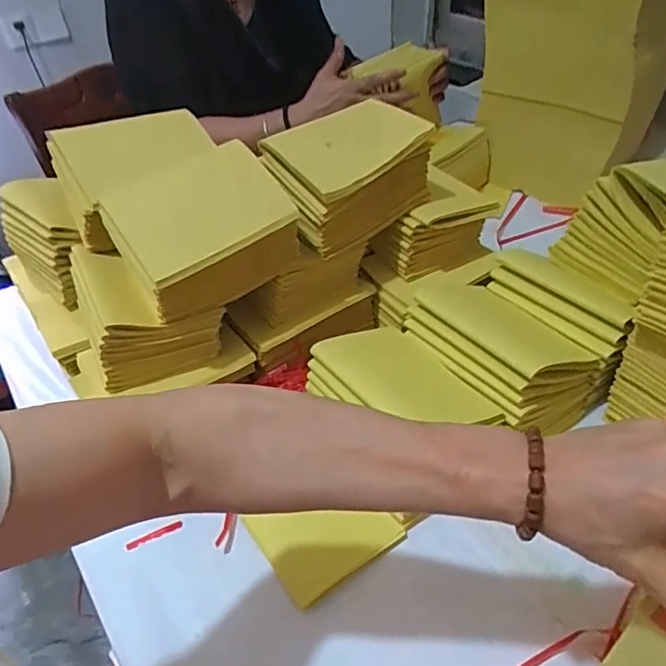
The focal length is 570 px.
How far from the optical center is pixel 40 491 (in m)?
0.238

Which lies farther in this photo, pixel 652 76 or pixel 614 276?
pixel 652 76

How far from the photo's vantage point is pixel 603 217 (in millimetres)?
618

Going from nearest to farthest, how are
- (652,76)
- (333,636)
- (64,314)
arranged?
(333,636)
(64,314)
(652,76)

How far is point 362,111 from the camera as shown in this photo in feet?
2.153

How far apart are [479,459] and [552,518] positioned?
0.144ft

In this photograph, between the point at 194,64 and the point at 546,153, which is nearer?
the point at 546,153

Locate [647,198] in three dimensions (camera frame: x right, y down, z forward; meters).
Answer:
(0.323, -0.138, 0.581)

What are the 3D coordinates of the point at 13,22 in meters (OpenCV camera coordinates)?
(-0.971, -0.943, 1.715)

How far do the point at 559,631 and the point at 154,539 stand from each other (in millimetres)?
355

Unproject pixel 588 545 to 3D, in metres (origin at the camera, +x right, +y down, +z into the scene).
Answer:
(0.122, 0.102, 0.271)

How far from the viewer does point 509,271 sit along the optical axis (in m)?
0.660

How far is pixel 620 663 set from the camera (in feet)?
1.093

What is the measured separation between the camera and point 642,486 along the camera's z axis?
254 mm

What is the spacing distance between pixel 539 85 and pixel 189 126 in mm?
571

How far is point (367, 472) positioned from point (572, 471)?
10.0 cm

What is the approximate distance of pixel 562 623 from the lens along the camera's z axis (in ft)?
1.453

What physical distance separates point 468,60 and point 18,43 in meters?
1.363

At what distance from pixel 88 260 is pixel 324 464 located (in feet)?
1.527

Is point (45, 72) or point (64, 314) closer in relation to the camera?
point (64, 314)

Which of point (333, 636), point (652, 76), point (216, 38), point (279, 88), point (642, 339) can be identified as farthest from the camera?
point (279, 88)

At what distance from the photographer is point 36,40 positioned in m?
1.837

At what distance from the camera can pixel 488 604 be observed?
1.497 ft
